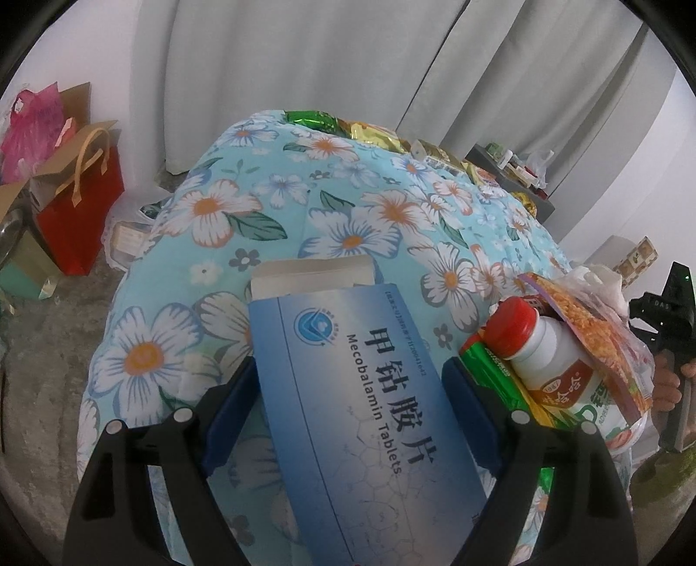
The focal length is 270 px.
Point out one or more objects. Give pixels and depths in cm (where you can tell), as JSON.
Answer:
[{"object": "orange snack wrapper", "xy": [596, 331]}, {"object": "flowered cloth", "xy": [339, 209], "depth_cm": 19.6}, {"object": "blue medicine box", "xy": [361, 392], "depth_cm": 9.1}, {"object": "red cap", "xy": [510, 326], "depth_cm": 14.3}, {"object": "green packet", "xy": [496, 379], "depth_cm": 14.2}]

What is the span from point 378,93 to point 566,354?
104.8cm

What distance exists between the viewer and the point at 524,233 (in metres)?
0.327

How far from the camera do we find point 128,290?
4.47 inches

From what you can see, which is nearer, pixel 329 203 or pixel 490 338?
pixel 490 338

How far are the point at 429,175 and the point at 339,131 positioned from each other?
0.446ft

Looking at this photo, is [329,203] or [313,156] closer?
[329,203]

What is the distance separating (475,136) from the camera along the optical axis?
93.7 cm

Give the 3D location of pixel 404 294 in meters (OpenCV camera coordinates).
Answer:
(0.036, 0.001, 0.168)

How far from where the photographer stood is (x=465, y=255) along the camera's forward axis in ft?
0.729

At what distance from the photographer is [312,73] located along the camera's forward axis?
2.344 ft

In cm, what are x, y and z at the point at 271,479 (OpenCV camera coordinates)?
(-3.2, 7.8, 9.0)

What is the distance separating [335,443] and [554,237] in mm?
1733

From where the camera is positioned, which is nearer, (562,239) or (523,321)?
(523,321)

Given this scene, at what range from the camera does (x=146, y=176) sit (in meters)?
0.762

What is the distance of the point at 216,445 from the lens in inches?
2.54

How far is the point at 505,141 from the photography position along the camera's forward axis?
3.608ft

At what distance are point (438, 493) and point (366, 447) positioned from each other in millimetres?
32
